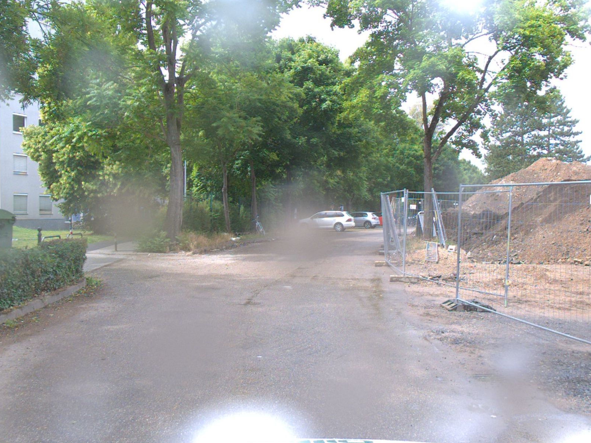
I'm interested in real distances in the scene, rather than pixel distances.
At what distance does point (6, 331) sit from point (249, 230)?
913 inches

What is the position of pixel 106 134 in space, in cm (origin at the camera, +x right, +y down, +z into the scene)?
(-632, -277, 1997)

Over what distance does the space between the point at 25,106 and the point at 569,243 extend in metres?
14.5

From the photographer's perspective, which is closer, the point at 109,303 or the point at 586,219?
the point at 109,303

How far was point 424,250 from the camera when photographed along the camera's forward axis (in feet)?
64.3

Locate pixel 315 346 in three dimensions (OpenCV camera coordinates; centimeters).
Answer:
(24, 140, 703)

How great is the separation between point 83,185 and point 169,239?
608 inches

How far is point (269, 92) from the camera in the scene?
831 inches

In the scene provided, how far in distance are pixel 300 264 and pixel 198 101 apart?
9.42m

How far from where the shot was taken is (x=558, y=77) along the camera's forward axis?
18.4 m

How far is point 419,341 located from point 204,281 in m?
6.72

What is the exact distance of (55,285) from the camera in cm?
1026

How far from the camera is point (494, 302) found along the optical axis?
10685 mm

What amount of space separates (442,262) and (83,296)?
10220 millimetres

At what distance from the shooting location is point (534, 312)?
32.2ft

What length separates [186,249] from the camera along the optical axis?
2045cm

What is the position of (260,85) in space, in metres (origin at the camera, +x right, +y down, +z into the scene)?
(-1.32, -4.93, 22.64)

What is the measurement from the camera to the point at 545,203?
67.6ft

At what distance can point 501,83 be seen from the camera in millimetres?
17958

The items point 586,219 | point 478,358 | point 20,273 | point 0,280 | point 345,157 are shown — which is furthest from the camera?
point 345,157

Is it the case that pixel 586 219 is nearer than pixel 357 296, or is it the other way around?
pixel 357 296

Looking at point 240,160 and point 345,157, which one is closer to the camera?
point 240,160

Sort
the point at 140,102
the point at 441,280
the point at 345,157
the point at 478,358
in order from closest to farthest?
1. the point at 478,358
2. the point at 441,280
3. the point at 140,102
4. the point at 345,157
